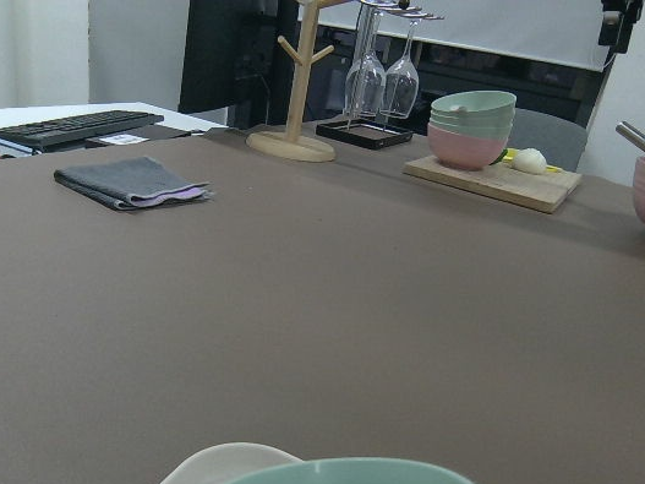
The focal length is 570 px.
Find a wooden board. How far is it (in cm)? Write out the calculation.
Pixel: (542, 192)
Endpoints: (404, 171), (567, 193)
Size in pixels = √((567 − 404)² + (193 − 171)²) = 164 px
Physical size ≈ 26.0 cm
Depth = focal length × physical size ÷ size in pixels = 570 × 26.0 ÷ 164 = 90.4 cm
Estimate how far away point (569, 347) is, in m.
0.444
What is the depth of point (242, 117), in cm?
118.6
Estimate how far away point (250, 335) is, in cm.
38.6
